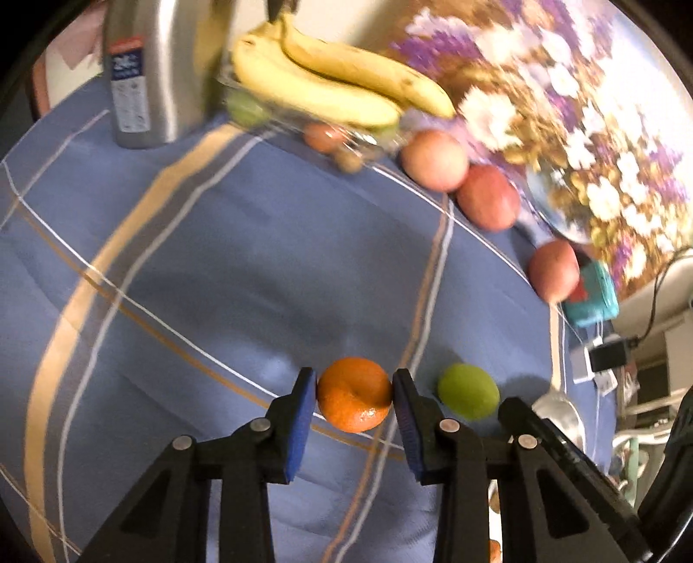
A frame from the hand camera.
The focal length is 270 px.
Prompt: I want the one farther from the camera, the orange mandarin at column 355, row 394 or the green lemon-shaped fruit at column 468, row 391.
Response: the green lemon-shaped fruit

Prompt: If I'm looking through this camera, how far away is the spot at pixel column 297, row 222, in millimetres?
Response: 184 mm

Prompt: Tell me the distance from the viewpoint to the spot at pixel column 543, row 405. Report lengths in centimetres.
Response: 18.8 cm

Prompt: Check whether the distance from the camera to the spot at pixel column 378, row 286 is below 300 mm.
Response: yes

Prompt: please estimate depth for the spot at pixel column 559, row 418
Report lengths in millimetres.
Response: 212 mm

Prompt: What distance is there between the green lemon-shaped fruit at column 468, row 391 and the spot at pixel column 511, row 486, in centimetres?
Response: 11.1 cm

